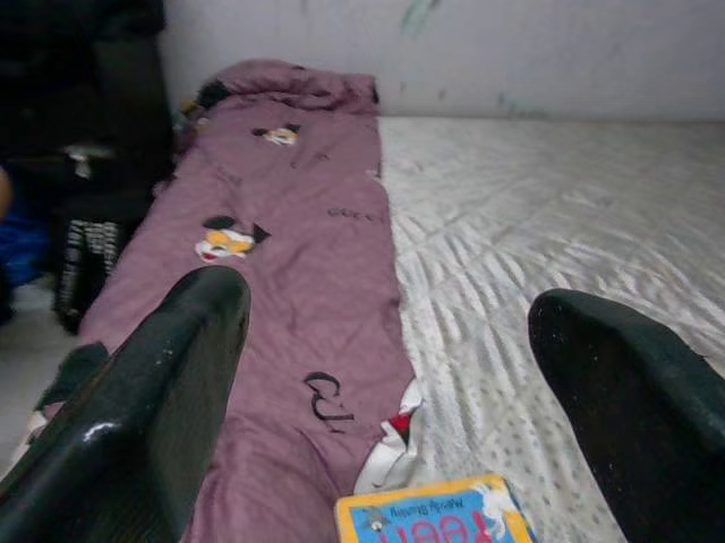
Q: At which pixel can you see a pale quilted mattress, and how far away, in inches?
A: x=554, y=236, 32.5 in
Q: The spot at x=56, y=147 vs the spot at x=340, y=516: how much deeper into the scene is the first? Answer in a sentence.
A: Behind the spot at x=340, y=516, at a greater camera distance, sits the spot at x=56, y=147, by 23.6 in.
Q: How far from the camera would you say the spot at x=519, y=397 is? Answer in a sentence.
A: The distance from the camera to the spot at x=519, y=397 comes out to 20.6 in.
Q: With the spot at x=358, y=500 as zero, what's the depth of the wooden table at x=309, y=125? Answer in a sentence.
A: I don't see the wooden table anywhere in the frame.
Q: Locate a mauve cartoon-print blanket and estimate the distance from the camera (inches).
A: x=282, y=236, 29.4 in
